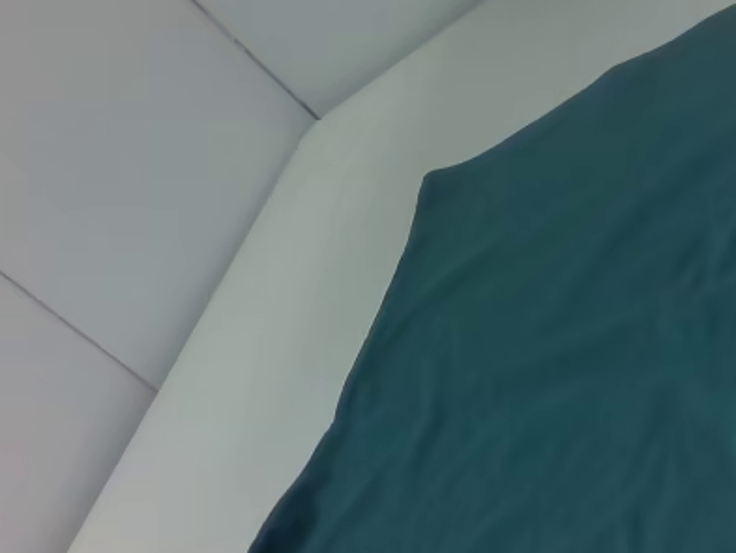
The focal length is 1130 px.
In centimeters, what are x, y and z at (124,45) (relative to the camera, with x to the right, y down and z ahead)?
(-24.5, -23.2, 115.4)

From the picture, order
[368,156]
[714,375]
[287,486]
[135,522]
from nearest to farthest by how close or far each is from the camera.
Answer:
1. [714,375]
2. [287,486]
3. [135,522]
4. [368,156]

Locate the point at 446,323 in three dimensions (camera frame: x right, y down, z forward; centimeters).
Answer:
(4.8, 2.8, 68.5)

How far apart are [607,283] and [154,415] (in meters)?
0.559

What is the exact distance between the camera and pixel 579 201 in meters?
0.658

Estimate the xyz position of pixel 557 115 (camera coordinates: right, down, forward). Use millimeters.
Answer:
(128, -109, 766)

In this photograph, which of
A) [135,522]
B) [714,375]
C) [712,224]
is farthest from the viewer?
[135,522]

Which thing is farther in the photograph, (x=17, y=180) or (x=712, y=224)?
(x=17, y=180)

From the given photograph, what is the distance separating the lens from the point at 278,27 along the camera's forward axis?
47.20 inches

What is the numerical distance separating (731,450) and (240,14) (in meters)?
0.891

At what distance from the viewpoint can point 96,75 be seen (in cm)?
112.7

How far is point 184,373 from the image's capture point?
3.379 feet

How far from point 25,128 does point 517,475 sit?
70.5 cm

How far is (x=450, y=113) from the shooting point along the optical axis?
943mm

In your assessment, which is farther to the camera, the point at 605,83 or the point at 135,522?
the point at 135,522

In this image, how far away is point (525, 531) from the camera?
1.611 feet

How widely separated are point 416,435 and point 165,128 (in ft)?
2.088

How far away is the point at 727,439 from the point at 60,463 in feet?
2.331

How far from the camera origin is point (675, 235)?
0.557 meters

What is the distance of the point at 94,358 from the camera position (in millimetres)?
1054

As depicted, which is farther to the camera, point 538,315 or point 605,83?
point 605,83

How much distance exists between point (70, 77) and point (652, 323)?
0.752 m

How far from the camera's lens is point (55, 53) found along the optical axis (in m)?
1.104
